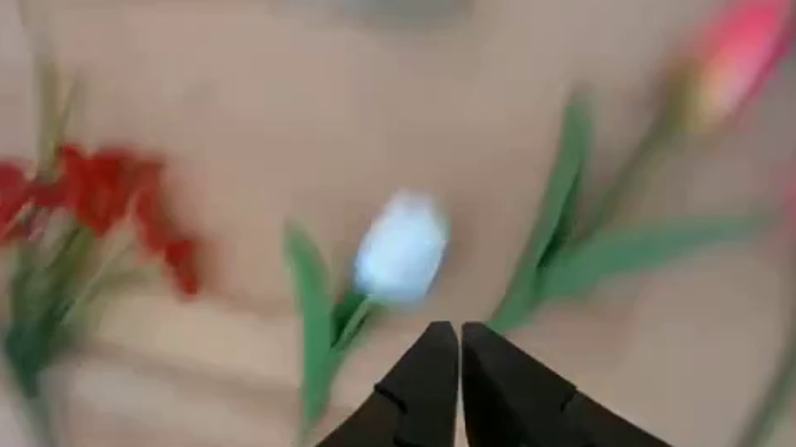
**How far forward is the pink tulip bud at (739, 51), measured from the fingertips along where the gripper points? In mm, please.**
92 millimetres

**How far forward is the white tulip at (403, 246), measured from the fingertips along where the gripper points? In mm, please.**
101 millimetres

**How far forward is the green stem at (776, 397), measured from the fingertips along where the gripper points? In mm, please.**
82 millimetres

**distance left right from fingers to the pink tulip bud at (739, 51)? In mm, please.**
right: 100 millimetres

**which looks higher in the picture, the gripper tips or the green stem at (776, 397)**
the gripper tips

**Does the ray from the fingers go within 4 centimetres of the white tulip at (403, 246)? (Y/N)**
Y

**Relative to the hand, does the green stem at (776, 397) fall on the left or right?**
right

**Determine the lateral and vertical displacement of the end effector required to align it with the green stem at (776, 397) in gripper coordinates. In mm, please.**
right: 137 millimetres, down: 73 millimetres

